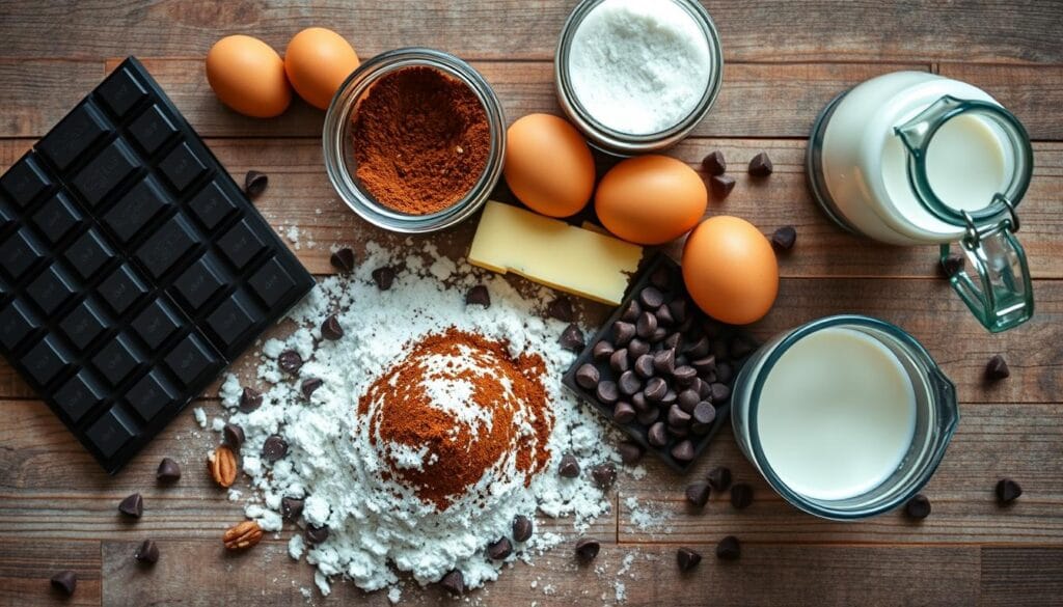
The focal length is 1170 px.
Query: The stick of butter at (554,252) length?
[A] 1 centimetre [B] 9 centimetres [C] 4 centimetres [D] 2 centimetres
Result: [B]
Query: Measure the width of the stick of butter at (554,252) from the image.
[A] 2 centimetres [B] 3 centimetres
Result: [B]
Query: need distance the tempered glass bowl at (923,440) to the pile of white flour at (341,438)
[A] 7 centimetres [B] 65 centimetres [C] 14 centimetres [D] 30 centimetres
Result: [D]
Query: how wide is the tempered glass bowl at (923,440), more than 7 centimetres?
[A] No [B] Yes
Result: [B]
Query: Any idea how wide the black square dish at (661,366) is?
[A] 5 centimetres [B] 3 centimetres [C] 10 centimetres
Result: [C]
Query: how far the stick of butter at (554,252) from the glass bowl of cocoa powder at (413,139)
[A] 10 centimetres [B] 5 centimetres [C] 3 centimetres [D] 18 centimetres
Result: [A]
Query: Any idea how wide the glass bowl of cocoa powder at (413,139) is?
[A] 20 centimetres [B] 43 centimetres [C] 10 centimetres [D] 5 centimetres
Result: [C]
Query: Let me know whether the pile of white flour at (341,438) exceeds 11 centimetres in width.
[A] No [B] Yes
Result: [B]
